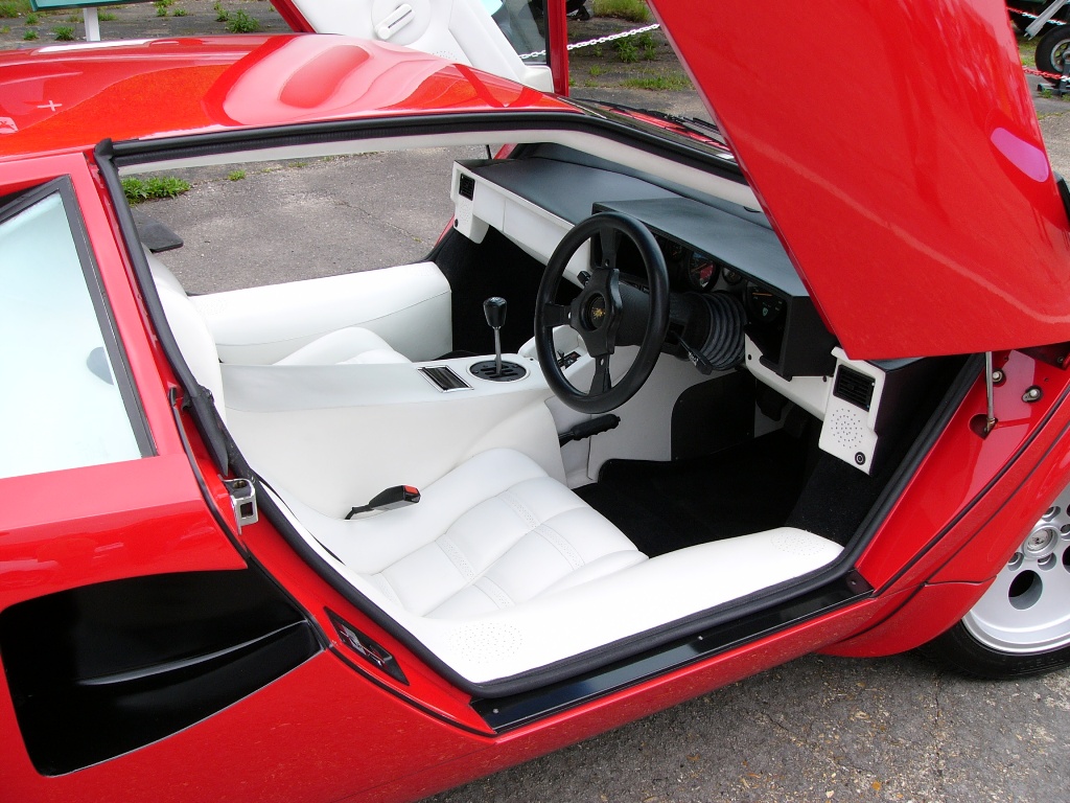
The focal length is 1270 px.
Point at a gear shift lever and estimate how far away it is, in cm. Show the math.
Position in the image: (496, 363)
Endpoints: (492, 296), (498, 382)
Size in pixels = sqrt((498 - 492)**2 + (382 - 296)**2) = 86 px
True size ~ 16.7 cm
Distance from the camera = focal length * true size / size in pixels = 1270 * 16.7 / 86 = 246.6 cm
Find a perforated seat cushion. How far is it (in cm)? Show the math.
Position in the image: (478, 542)
Endpoints: (323, 545), (622, 535)
Size in pixels = sqrt((622 - 323)**2 + (545 - 535)**2) = 299 px
True size ~ 50.6 cm
Distance from the camera = focal length * true size / size in pixels = 1270 * 50.6 / 299 = 214.9 cm
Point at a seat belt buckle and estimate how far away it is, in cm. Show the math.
Position in the image: (389, 500)
Endpoints: (346, 514), (418, 490)
Size in pixels = sqrt((418 - 346)**2 + (514 - 490)**2) = 76 px
True size ~ 13.1 cm
Distance from the camera = focal length * true size / size in pixels = 1270 * 13.1 / 76 = 218.9 cm
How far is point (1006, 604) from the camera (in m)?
2.213
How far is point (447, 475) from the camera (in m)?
2.333
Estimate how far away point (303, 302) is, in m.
2.711
